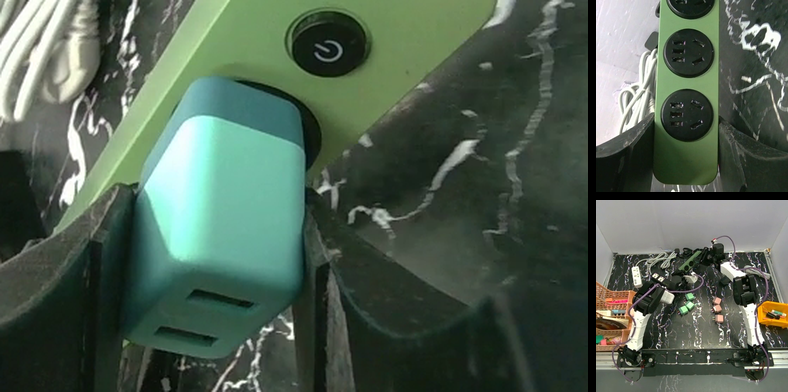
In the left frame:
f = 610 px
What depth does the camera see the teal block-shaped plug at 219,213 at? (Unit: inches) 4.4 in
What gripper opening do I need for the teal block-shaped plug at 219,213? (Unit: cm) 3.5 cm
